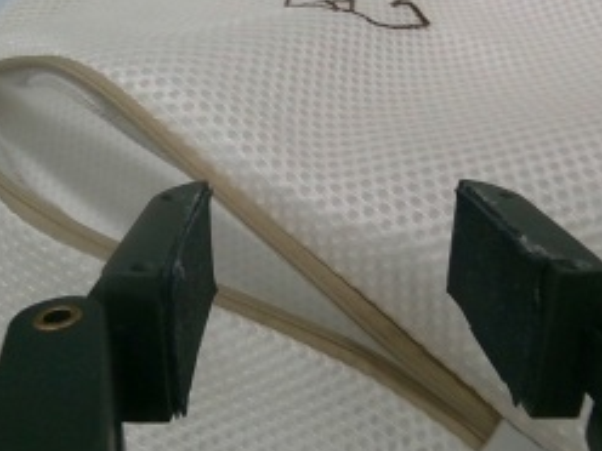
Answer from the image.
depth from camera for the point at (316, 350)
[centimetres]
12.7 cm
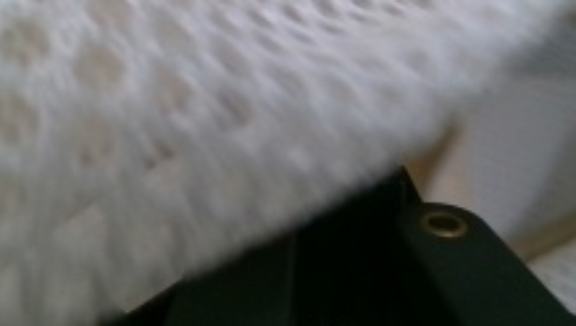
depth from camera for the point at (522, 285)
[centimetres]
6.3 cm
